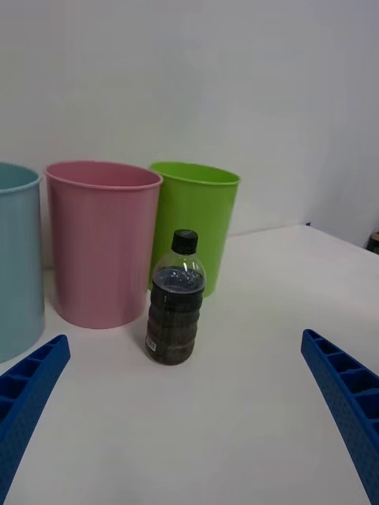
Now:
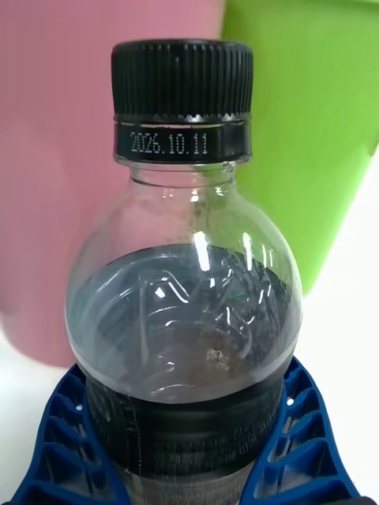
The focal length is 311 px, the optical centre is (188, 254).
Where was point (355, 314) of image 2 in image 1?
[233, 301]
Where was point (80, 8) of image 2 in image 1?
[123, 204]
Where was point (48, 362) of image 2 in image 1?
[90, 326]
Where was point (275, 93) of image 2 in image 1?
[181, 209]
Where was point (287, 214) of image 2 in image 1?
hidden
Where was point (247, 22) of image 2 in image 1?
[169, 186]
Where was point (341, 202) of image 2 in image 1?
[216, 248]
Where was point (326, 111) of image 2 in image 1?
[201, 215]
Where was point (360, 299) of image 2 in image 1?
[237, 295]
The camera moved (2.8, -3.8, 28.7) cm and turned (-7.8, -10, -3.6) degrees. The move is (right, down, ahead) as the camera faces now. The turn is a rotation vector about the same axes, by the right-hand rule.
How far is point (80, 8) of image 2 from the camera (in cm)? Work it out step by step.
In image 1: (123, 204)
Lens distortion: small
With the camera's turn undone = (123, 204) rotated by (7.8, 10, 3.6) degrees = (182, 158)
Parallax in y = 158 - 8 = 150 px
Pixels from centre = 158 - 254 = -96 px
Depth = (focal length * move down - pixels from centre * move ahead) / parallax = (311 * (-3.8) - (-96) * 28.7) / 150 = (-1181.8 - (-2755.2)) / 150 = 1573.4 / 150 = 10.5 cm
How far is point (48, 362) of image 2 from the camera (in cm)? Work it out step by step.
In image 1: (90, 326)
Lens distortion: small
With the camera's turn undone = (90, 326) rotated by (7.8, 10, 3.6) degrees = (146, 276)
Parallax in x = 146 - 48 = 98 px
Pixels from centre = 146 - 188 = -42 px
Depth = (focal length * move right - pixels from centre * move ahead) / parallax = (311 * 2.8 - (-42) * 28.7) / 98 = (870.8 - (-1205.4)) / 98 = 2076.2 / 98 = 21.2 cm
